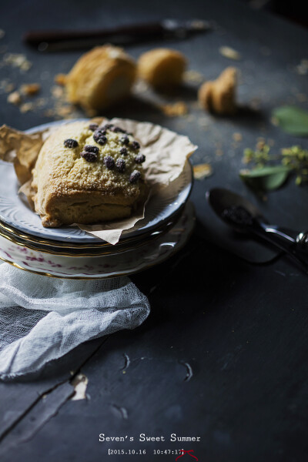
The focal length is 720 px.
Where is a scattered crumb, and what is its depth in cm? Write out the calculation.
Location: (219, 93)
Edge pixels: (210, 111), (234, 68)
Apparent size = √((234 - 210)² + (111 - 68)²) = 49 px
True size ≈ 4.7 cm
Depth = focal length · true size / apparent size = 720 · 4.7 / 49 = 69.1 cm
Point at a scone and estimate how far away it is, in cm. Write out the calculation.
Location: (87, 175)
Edge pixels: (32, 199), (139, 152)
Apparent size = √((139 - 32)² + (199 - 152)²) = 117 px
True size ≈ 8.4 cm
Depth = focal length · true size / apparent size = 720 · 8.4 / 117 = 51.7 cm
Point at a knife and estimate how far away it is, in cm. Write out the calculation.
Location: (114, 35)
Edge pixels: (25, 41), (211, 25)
Apparent size = √((211 - 25)² + (41 - 25)²) = 187 px
True size ≈ 20.3 cm
Depth = focal length · true size / apparent size = 720 · 20.3 / 187 = 78.2 cm
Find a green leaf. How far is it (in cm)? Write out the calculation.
Location: (266, 177)
Edge pixels: (241, 179), (288, 175)
Apparent size = √((288 - 241)² + (179 - 175)²) = 47 px
True size ≈ 4.0 cm
Depth = focal length · true size / apparent size = 720 · 4.0 / 47 = 61.3 cm
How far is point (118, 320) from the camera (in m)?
0.493
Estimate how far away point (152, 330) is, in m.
0.497
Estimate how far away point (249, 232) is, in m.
0.562
